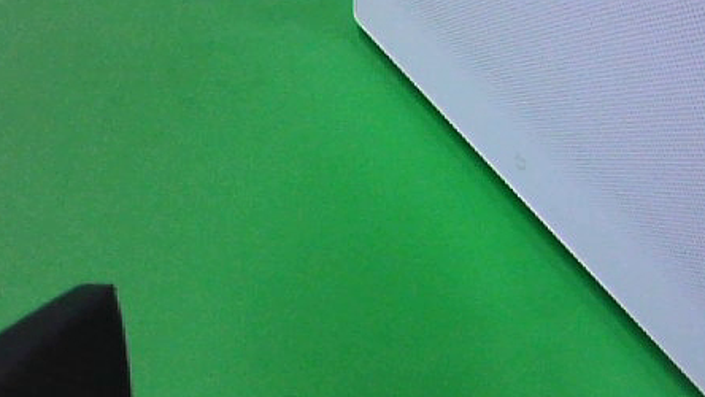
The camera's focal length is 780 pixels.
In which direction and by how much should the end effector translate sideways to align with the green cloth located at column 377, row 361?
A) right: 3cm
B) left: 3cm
B) left: 3cm
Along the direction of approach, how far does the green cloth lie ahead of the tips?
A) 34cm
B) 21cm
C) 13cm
B) 21cm
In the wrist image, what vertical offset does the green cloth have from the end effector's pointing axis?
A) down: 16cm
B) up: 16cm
A) down: 16cm
